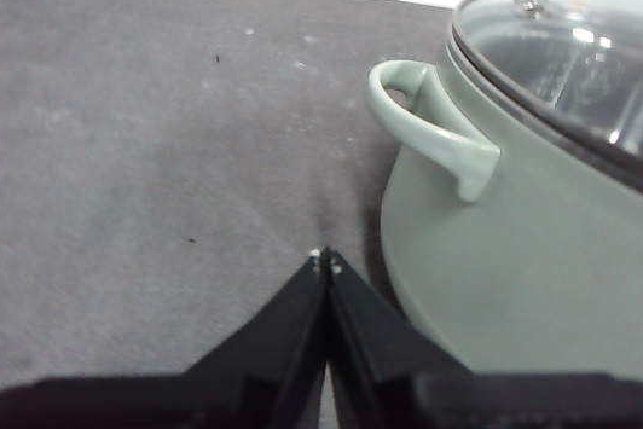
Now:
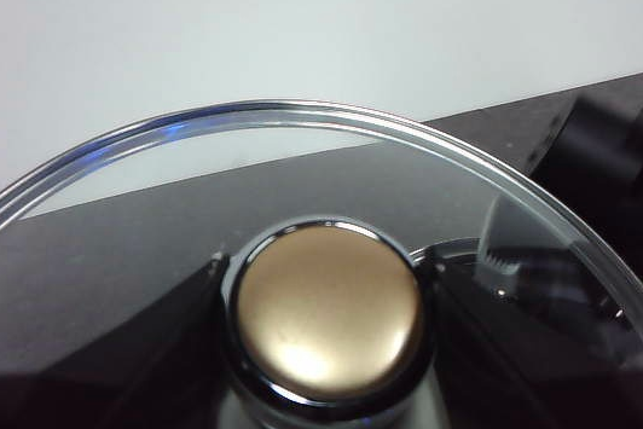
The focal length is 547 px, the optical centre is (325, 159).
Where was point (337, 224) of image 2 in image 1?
moved
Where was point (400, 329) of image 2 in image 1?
moved
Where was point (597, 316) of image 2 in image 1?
moved
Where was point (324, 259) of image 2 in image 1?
out of view
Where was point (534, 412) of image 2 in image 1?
on the gripper
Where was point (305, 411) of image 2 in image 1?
moved
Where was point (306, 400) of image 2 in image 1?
moved
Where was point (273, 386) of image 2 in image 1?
moved
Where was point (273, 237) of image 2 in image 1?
moved
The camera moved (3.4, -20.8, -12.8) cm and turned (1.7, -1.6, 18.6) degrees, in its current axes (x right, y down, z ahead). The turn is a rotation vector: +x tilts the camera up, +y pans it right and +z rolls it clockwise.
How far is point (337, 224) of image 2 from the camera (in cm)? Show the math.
Match in image 1: it moved, so can't triangulate
Depth by eye: about 11.6 cm
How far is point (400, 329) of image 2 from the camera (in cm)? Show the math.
Match in image 1: it moved, so can't triangulate
Depth by eye: about 10.0 cm
